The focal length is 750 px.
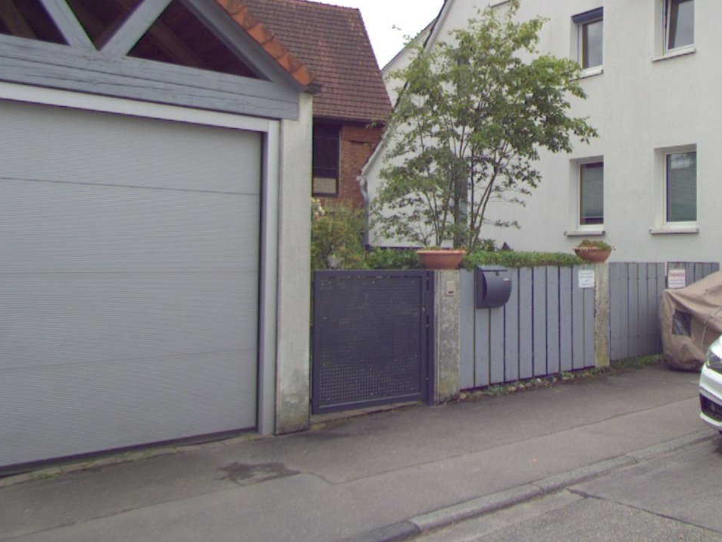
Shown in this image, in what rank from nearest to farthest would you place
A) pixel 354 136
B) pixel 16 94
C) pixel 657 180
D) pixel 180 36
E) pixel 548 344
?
pixel 16 94 → pixel 180 36 → pixel 548 344 → pixel 657 180 → pixel 354 136

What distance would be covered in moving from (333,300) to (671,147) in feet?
22.8

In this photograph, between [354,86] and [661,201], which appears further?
[354,86]

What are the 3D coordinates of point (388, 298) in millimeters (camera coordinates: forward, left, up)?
(7004, -273, -245)

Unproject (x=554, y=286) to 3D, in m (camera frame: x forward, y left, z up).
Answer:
(8.13, -2.14, -0.17)

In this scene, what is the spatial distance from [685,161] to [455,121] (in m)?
3.92

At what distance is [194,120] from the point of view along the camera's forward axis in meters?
5.99

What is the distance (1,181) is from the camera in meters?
5.35

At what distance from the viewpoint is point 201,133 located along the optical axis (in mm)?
6106

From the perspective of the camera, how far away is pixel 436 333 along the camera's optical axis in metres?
7.21

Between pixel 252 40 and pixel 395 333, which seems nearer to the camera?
pixel 252 40

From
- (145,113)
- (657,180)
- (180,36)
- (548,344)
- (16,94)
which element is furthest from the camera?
(657,180)

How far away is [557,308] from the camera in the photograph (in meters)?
8.14

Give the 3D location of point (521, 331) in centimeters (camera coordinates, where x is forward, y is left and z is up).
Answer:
(789, -172, -63)

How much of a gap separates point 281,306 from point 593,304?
3.96 meters

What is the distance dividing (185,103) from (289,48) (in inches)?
37.6

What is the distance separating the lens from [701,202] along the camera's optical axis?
34.2 feet

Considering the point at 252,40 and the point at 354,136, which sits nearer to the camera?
the point at 252,40

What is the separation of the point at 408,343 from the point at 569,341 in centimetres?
221

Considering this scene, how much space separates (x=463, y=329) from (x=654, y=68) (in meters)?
6.24

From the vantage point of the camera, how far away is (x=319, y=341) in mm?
6581

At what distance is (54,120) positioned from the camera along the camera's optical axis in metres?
5.53

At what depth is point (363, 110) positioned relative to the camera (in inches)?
1187
